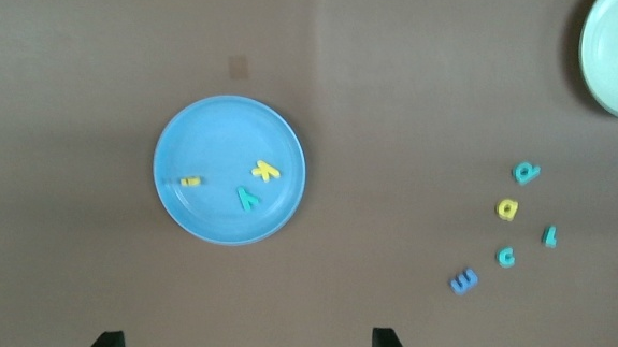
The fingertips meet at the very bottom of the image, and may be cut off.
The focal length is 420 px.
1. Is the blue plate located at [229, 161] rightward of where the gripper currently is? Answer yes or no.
no
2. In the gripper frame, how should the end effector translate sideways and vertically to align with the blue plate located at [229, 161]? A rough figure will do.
left 0.05 m / up 0.05 m
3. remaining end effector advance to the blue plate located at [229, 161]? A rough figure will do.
roughly 0.40 m
